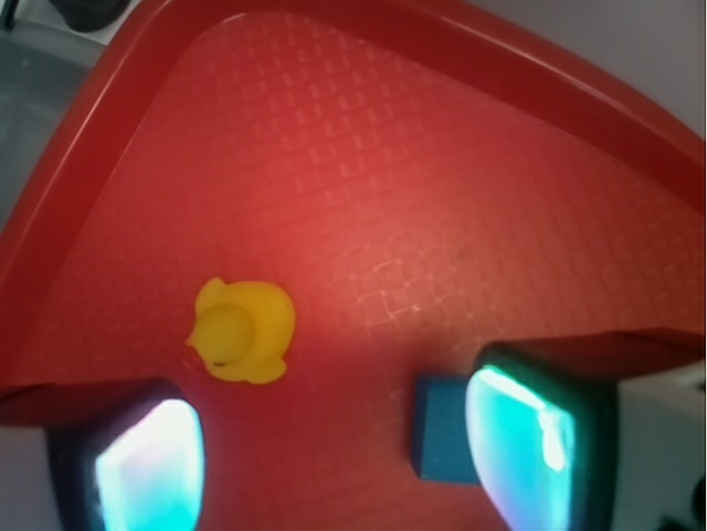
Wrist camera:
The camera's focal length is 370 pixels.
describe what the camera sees A red textured tray holds a yellow toy duck and a blue block, with two glossy gripper fingertips at the bottom of the view.
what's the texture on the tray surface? raised basket-weave pattern
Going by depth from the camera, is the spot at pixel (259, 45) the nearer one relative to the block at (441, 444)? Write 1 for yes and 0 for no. 0
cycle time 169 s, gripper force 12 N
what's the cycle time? 169 s
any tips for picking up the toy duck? Grip it gently around the body, since it looks soft and rounded and could squash or slip.
